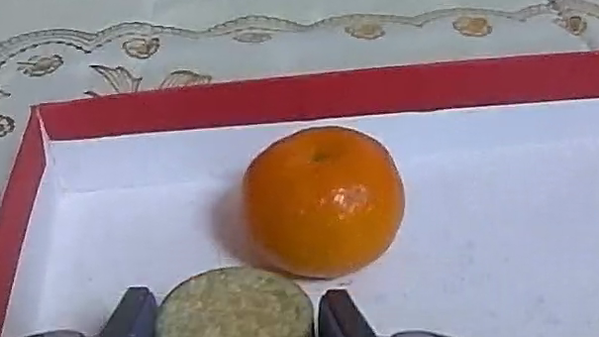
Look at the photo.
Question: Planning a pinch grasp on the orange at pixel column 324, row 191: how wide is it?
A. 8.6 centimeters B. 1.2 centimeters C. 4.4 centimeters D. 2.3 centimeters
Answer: C

